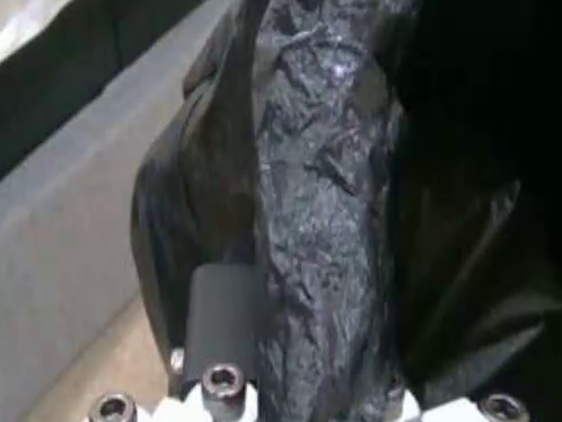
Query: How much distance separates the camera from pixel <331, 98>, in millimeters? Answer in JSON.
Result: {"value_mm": 105}
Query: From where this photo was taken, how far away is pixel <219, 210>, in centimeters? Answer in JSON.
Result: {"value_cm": 14.8}
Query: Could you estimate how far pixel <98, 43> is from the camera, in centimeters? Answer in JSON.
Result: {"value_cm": 50.6}
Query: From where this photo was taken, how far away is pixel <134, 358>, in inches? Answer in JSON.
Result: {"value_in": 22.6}
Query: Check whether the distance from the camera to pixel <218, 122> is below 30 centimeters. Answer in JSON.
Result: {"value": true}
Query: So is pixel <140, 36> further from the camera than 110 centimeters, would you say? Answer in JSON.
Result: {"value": false}
